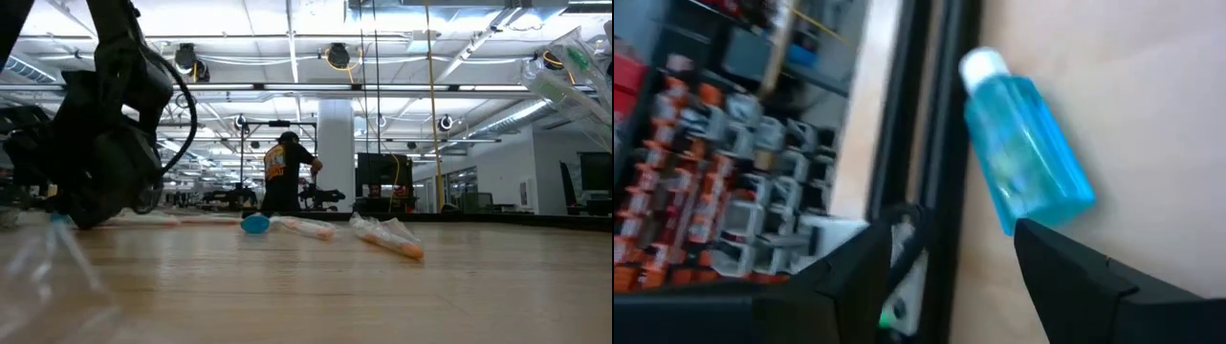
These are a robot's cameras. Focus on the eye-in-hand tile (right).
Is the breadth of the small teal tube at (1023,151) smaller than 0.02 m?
no
